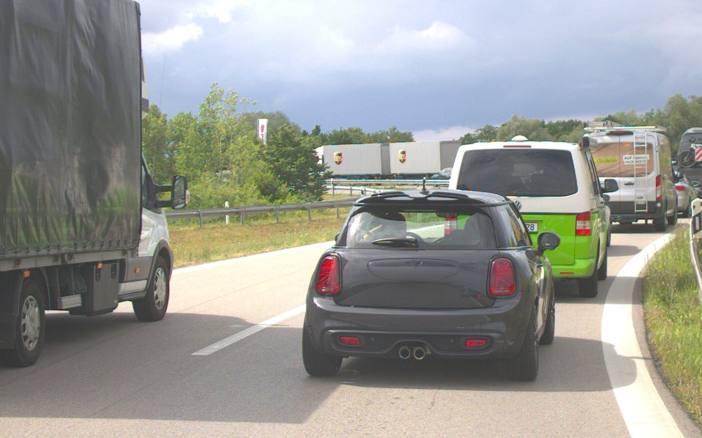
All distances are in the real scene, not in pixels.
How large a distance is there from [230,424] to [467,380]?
250 cm

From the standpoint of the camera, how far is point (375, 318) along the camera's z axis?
11.0 m

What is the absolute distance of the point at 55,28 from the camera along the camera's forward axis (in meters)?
12.2

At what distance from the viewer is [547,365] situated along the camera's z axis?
12.4 meters

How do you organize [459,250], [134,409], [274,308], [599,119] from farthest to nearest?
[599,119]
[274,308]
[459,250]
[134,409]

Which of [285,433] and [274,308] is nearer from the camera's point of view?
[285,433]

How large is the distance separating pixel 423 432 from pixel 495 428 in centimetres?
49

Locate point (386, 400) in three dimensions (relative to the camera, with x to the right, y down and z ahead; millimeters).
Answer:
(245, 1237, 10544)

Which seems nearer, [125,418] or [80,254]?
[125,418]

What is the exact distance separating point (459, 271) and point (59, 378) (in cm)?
323

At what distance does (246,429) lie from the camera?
9.33m

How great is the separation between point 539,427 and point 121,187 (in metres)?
5.46

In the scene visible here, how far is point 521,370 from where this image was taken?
11052 mm

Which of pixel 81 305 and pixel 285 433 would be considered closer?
pixel 285 433

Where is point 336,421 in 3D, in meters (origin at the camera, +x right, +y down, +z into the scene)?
(-0.09, 1.26, 9.67)

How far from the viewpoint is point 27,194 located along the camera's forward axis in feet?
37.4

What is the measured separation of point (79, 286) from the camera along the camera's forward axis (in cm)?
1336

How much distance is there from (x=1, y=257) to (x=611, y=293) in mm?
10446

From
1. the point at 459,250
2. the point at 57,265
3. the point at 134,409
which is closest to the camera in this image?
the point at 134,409

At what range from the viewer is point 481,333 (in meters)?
10.8

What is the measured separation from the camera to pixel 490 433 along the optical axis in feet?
30.4

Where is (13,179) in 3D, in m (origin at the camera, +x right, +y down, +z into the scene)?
(-2.45, -0.28, 11.21)

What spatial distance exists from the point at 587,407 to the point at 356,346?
1.73m
